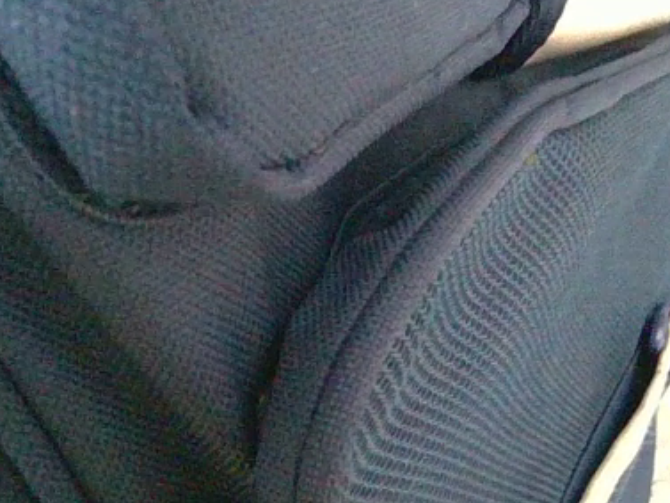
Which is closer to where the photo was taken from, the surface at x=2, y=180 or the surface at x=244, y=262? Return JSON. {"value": "surface at x=2, y=180"}
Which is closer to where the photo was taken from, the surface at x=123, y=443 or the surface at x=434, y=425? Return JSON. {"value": "surface at x=123, y=443"}
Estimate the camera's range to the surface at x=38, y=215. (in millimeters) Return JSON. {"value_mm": 66}
